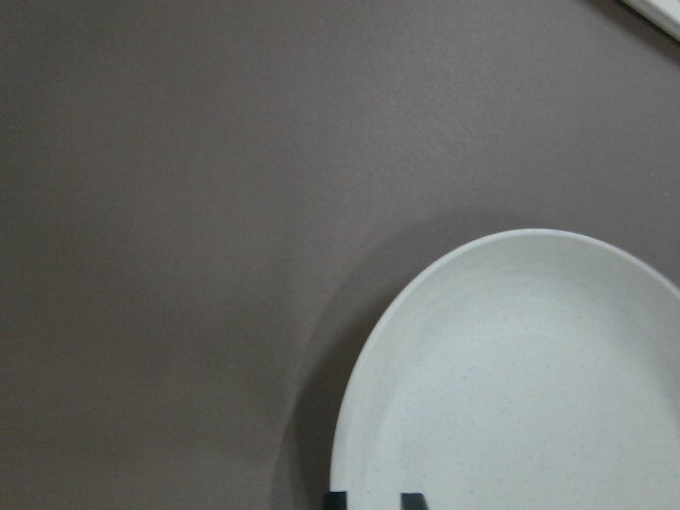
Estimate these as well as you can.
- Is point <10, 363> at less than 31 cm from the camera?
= Yes.
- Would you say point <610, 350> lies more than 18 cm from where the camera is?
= Yes.
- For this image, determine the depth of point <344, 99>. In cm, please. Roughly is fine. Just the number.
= 22
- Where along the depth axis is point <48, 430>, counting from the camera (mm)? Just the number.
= 165
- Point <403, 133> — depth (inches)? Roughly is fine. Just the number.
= 9
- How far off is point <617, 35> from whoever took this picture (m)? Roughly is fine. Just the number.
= 0.29
